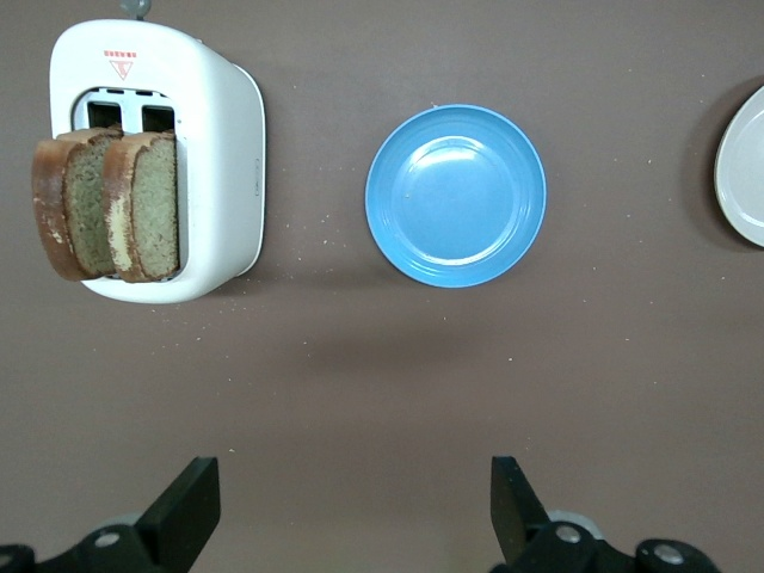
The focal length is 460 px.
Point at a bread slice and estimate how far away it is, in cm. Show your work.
Location: (139, 161)
Endpoints: (139, 134), (142, 281)
Span in the image = √((142 − 139)² + (281 − 134)²) = 147 px
Real span ≈ 10.1 cm
Depth = focal length × real span ÷ span in the image = 460 × 10.1 ÷ 147 = 31.6 cm
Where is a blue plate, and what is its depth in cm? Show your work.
Location: (457, 184)
Endpoints: (455, 105), (455, 287)
Span in the image = 287 − 105 = 182 px
Real span ≈ 19.5 cm
Depth = focal length × real span ÷ span in the image = 460 × 19.5 ÷ 182 = 49.3 cm
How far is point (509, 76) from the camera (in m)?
0.498
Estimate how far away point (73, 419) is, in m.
0.593
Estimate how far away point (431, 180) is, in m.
0.518
